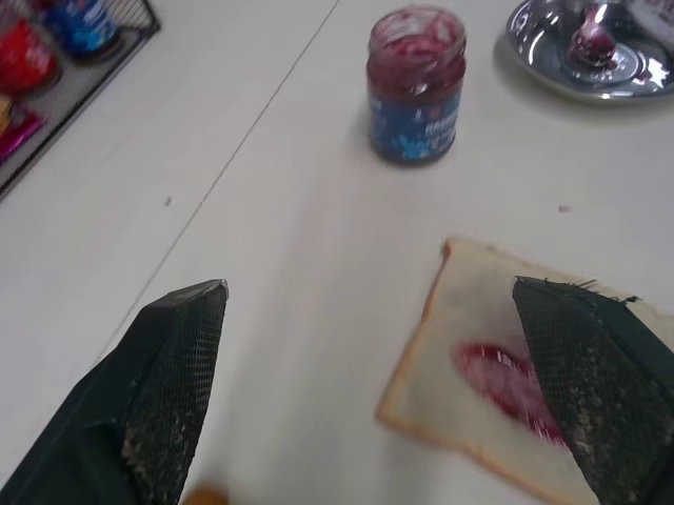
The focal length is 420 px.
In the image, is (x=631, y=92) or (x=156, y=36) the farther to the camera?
(x=156, y=36)

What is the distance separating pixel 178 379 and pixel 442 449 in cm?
15.5

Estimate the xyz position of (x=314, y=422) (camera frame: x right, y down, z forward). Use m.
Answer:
(-0.011, 0.080, 0.201)

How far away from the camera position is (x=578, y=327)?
0.249 ft

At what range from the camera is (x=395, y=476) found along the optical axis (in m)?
0.185

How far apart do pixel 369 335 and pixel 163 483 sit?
0.162m

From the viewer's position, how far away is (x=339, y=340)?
22.1cm

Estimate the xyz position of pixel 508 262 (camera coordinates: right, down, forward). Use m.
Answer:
(0.095, 0.003, 0.229)

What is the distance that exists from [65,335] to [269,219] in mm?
137

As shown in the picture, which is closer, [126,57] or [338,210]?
[338,210]

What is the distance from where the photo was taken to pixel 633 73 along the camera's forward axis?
0.297 m

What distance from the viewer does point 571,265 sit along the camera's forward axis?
0.751 feet

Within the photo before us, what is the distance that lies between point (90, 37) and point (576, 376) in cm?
44.5

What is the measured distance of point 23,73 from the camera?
0.349 meters

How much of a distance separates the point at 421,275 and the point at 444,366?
0.185ft

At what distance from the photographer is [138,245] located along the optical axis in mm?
268

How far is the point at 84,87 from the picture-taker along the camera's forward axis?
36.0 centimetres

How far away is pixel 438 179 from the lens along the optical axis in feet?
0.886

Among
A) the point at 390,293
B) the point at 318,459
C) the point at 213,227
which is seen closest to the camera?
the point at 318,459

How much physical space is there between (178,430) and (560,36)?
38.1 cm

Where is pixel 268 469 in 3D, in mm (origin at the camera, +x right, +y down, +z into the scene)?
(-32, 99, 193)

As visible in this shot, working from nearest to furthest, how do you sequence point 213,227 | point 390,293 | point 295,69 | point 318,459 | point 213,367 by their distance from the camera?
point 213,367 → point 318,459 → point 390,293 → point 213,227 → point 295,69

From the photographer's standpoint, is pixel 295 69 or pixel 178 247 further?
pixel 295 69
